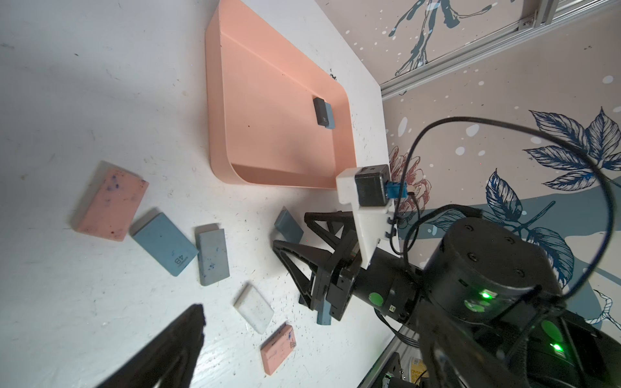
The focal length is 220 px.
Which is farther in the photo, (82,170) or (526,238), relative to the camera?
(526,238)

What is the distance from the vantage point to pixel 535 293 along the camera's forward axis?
0.472 feet

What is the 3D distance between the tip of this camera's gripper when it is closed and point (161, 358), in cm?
5.4

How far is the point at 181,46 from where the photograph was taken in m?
0.22

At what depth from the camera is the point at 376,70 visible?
73.4 centimetres

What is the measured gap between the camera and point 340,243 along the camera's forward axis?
0.23 m

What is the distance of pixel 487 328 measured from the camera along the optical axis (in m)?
0.17

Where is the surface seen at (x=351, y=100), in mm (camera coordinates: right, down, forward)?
(105, -208, 541)

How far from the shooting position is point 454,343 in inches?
2.84

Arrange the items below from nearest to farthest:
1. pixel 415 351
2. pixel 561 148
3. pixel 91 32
pixel 91 32 < pixel 561 148 < pixel 415 351

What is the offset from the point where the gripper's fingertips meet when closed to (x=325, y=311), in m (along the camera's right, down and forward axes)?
(0.025, 0.118, 0.227)

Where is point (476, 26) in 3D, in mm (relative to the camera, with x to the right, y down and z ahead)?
(455, -416, 591)

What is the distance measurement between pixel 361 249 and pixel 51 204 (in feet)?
0.76

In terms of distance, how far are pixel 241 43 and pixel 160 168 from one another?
18.4 centimetres

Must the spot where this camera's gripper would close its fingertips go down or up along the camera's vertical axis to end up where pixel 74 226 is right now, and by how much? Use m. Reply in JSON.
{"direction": "up", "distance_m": 0.028}

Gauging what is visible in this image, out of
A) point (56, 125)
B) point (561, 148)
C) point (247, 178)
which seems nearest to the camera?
point (56, 125)

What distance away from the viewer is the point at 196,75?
224 millimetres

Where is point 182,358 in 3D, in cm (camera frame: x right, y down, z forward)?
(-4.7, 5.9, 8.1)

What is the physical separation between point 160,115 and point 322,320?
0.31 metres

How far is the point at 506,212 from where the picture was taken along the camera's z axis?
56.3cm

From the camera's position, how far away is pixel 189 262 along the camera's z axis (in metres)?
0.18

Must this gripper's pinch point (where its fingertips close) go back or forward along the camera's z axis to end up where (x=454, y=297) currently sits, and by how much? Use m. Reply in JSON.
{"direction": "forward", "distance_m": 0.066}

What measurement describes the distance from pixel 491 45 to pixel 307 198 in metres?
0.71

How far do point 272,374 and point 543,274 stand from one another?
0.26 metres

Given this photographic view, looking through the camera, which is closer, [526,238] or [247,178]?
[247,178]

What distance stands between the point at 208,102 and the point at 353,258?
212 millimetres
